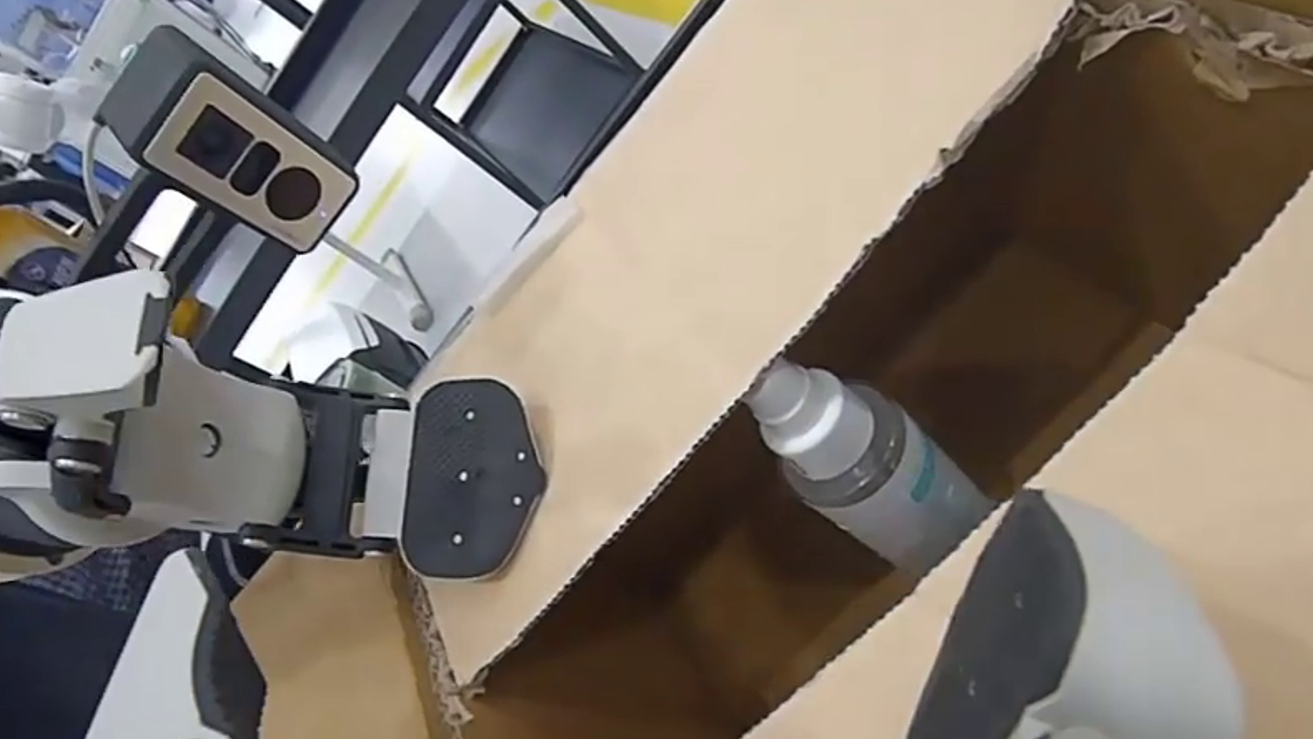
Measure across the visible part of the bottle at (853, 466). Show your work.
Physical size: about 3.8 cm
Endpoints: (811, 509), (907, 412)
Apparent size = sqrt((907 - 811)^2 + (509 - 412)^2) = 136 px
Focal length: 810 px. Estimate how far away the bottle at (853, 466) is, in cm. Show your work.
Depth = focal length * physical size / apparent size = 810 * 3.8 / 136 = 22.6 cm
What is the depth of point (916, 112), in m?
0.179
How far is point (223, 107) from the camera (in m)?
0.228
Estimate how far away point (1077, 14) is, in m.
0.164
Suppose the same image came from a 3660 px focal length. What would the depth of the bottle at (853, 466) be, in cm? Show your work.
Depth = focal length * physical size / apparent size = 3660 * 3.8 / 136 = 102.3 cm
